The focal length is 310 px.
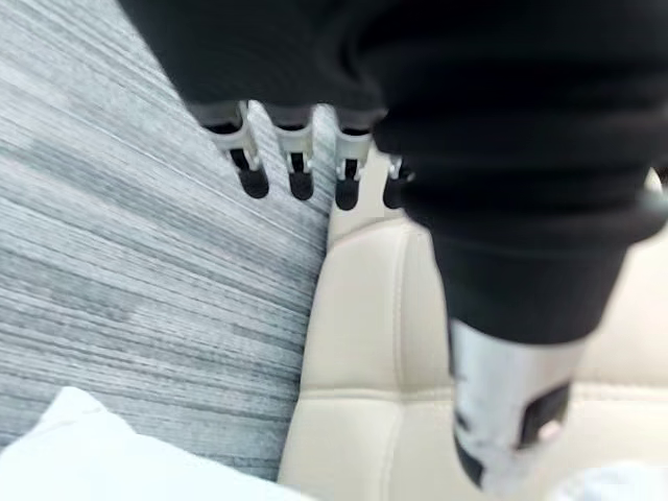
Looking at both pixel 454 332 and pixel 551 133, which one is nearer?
pixel 551 133

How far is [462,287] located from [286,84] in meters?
0.054

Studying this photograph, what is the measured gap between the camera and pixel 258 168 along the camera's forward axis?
15.7 cm

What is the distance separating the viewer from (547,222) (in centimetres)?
5.1

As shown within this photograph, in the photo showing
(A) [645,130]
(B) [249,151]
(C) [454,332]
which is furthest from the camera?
(B) [249,151]

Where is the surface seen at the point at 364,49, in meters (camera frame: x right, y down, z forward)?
(0.004, -0.034, 0.050)

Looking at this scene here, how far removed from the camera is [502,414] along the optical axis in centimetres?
7.3

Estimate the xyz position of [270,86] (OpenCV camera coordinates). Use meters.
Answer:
(-0.015, -0.037, 0.067)

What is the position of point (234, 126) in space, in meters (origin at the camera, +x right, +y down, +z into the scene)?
(-0.039, -0.048, 0.113)

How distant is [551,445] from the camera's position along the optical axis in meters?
0.157

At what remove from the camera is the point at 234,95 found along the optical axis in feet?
0.237

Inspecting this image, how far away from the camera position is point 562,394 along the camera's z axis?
0.231 feet

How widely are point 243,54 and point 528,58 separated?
0.161ft

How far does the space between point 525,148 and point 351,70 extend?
3.3 cm

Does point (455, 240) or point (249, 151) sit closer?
point (455, 240)

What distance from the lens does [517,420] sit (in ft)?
0.240

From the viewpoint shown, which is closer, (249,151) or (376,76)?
(376,76)

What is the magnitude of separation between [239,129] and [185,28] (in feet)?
0.207

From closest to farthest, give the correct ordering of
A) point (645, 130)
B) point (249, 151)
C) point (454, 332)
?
1. point (645, 130)
2. point (454, 332)
3. point (249, 151)

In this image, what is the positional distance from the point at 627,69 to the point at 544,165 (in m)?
0.015

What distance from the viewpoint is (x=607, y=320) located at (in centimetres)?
16.7

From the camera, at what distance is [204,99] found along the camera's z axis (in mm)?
76
